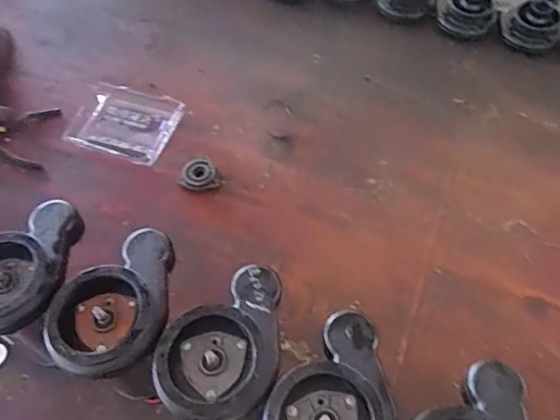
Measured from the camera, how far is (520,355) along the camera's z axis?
68.2 cm

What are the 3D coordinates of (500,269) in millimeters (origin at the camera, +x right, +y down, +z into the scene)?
(331, 90, 759)

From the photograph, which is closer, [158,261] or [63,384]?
[158,261]

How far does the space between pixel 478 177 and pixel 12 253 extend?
0.698 metres

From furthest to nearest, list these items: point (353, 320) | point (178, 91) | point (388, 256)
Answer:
1. point (178, 91)
2. point (388, 256)
3. point (353, 320)

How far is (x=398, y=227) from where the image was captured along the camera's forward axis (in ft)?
2.613

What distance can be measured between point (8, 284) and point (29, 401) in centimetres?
19.3

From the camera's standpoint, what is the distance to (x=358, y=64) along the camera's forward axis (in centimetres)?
97.6

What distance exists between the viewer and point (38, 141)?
2.928 feet

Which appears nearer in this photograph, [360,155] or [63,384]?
[63,384]

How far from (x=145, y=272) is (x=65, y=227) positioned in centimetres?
12.9

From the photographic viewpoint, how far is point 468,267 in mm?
762

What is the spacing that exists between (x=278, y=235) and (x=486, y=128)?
0.430 m

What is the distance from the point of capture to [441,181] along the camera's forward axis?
0.839m

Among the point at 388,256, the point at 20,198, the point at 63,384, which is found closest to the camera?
the point at 63,384

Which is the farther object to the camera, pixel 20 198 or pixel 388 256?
pixel 20 198

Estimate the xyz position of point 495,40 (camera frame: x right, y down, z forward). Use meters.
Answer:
(0.442, -0.348, 1.037)

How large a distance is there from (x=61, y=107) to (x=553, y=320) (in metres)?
0.895

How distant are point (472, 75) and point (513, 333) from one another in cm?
51.9

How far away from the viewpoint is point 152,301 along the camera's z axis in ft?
1.751

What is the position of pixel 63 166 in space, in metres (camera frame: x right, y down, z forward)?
(-0.377, -0.077, 0.881)

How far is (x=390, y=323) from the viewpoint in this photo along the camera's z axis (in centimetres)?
71.2

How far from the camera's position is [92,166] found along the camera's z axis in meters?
0.868
